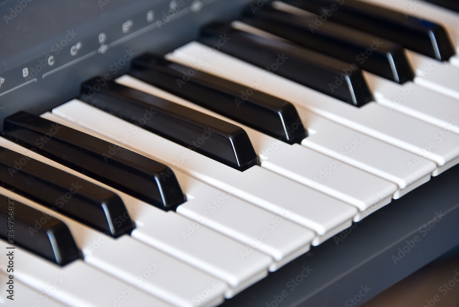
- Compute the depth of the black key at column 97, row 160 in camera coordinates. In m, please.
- 0.349 meters
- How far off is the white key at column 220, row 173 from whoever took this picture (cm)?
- 34.9 centimeters
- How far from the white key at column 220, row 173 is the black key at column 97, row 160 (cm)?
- 4.6 centimeters
